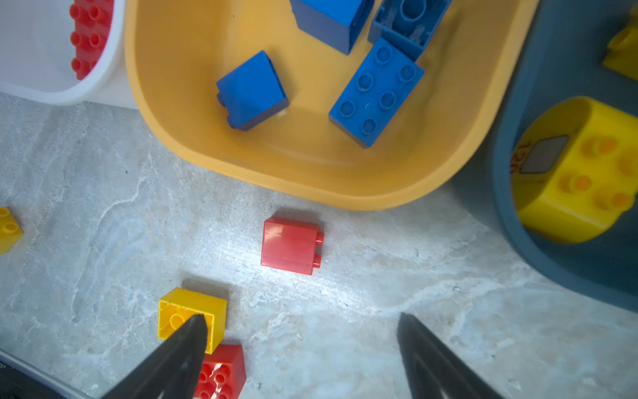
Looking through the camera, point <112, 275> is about 21 cm away.
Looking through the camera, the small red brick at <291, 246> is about 16 cm away.
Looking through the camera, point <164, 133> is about 11 cm away.
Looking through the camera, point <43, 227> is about 22 cm away.
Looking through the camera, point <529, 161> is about 12 cm away.
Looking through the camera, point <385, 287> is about 16 cm away.
